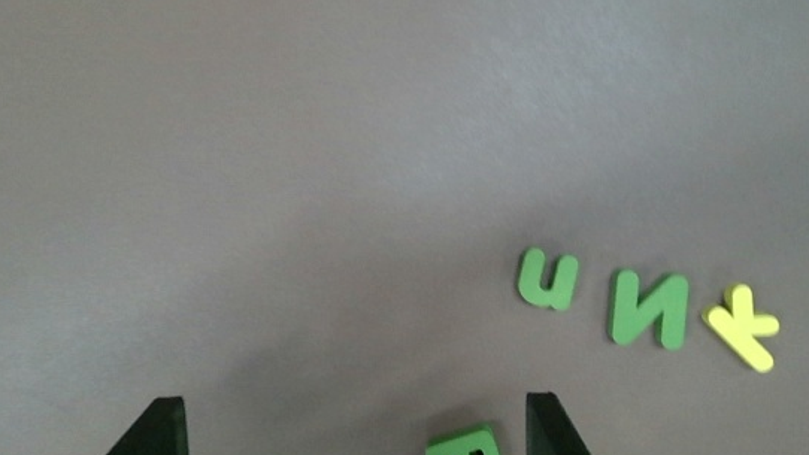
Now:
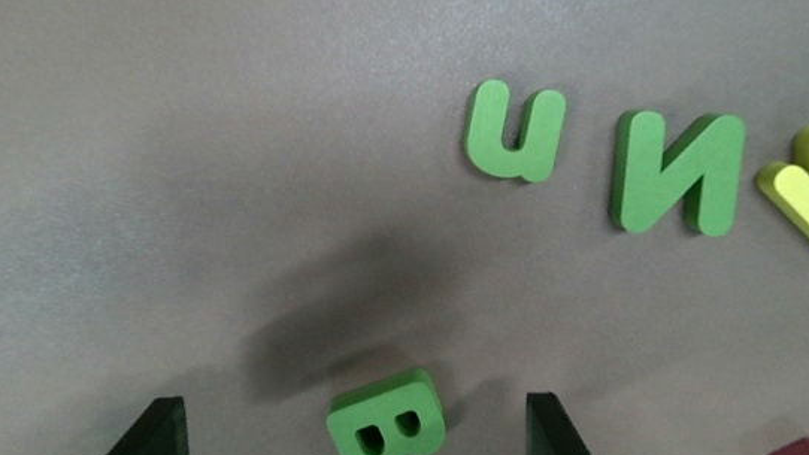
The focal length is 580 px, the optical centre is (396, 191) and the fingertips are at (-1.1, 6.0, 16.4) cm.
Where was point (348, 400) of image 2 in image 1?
[438, 440]
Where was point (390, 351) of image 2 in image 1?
[466, 411]
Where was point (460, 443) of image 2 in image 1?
out of view
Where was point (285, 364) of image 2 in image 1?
[396, 414]
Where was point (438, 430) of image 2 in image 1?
out of view
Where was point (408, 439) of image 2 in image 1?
out of view
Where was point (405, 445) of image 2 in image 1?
out of view
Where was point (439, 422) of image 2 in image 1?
out of view
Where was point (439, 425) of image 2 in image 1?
out of view
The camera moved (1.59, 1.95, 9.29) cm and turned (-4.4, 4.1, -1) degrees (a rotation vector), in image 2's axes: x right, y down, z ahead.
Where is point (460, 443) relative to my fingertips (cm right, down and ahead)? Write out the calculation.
Same point in image 1: out of view, so can't triangulate
Depth ≈ 15.4 cm
Right of the camera = (x - centre x) · depth / focal length = (460 - 396) · 15.4 / 580 = 1.7 cm
Down from the camera = (y - centre y) · depth / focal length = (443 - 191) · 15.4 / 580 = 6.7 cm
Offset = (right, down, depth) - fingertips = (1.7, 6.7, 15.4) - (-1.1, 6.0, 16.4) = (2.8, 0.7, -1.0) cm
Between the fingers? maybe
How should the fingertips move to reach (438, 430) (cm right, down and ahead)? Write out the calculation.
Same point in image 1: out of view, so can't triangulate
Depth ≈ 14.6 cm
Right of the camera = (x - centre x) · depth / focal length = (438 - 396) · 14.6 / 580 = 1.1 cm
Down from the camera = (y - centre y) · depth / focal length = (430 - 191) · 14.6 / 580 = 6.0 cm
Offset = (right, down, depth) - fingertips = (1.1, 6.0, 14.6) - (-1.1, 6.0, 16.4) = (2.2, 0.0, -1.8) cm
Between the fingers? maybe
